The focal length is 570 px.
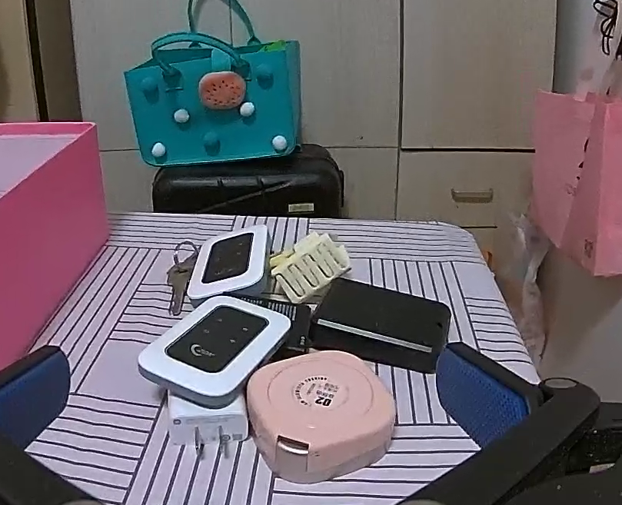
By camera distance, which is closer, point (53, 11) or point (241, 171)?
point (241, 171)

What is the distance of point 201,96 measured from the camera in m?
0.96

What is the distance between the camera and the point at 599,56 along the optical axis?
828 millimetres

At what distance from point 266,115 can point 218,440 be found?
0.80 m

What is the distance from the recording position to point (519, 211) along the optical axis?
1277 mm

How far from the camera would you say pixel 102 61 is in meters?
1.12

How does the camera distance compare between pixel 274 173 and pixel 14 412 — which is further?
pixel 274 173

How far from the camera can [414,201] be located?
127.4 cm

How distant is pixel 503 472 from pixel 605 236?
2.638ft

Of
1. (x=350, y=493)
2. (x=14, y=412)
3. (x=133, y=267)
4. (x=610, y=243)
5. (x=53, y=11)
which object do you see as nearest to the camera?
(x=14, y=412)

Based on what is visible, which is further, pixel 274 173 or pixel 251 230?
pixel 274 173

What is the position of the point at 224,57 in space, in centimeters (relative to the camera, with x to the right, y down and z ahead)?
(-14.9, -34.6, 96.8)

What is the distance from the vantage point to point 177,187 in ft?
3.34

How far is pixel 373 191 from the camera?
126.4cm

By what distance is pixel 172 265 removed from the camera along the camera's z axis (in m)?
0.46

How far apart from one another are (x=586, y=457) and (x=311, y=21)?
1128 mm

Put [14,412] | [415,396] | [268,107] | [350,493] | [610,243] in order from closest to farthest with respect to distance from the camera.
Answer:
[14,412], [350,493], [415,396], [610,243], [268,107]

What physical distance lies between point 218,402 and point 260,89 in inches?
31.27

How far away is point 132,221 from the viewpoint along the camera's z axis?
1.757 ft

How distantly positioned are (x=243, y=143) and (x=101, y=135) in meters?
0.39

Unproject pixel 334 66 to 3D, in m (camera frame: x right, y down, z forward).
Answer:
(0.052, -0.381, 1.137)

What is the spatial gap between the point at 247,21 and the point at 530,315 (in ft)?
2.82

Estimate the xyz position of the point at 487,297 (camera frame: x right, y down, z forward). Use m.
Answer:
(0.137, 0.035, 0.427)
